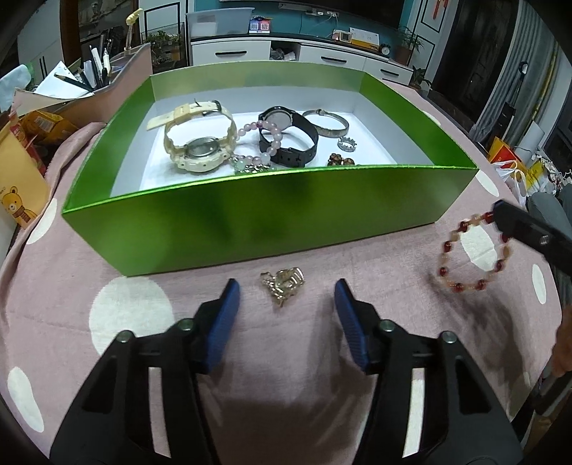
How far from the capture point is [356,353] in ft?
0.242

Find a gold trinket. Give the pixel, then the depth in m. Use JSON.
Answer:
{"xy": [283, 283], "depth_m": 0.126}

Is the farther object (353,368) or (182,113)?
(182,113)

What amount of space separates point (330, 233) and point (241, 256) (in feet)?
0.190

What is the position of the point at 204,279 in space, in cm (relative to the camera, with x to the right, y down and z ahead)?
(-5.2, 3.4, 13.2)

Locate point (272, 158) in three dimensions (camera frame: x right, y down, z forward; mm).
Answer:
(-12, -62, 194)

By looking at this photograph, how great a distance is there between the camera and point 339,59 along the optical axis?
4.656 feet

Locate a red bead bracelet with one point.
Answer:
(472, 256)

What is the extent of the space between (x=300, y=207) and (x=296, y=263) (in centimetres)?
5.2

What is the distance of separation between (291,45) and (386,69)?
0.928 metres

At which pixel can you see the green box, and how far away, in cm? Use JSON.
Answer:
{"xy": [250, 211], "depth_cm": 10.0}

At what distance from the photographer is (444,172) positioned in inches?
4.42

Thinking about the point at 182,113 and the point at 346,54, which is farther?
the point at 346,54

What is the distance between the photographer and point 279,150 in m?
0.185

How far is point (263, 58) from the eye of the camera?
4.364 ft

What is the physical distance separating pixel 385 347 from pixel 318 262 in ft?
0.277

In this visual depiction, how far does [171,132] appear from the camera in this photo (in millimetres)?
218

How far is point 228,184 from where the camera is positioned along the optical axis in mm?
82

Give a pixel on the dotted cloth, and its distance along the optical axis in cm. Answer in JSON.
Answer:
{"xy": [322, 258], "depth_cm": 15.0}

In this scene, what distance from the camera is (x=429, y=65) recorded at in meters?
1.657

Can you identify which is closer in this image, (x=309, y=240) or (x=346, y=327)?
(x=346, y=327)
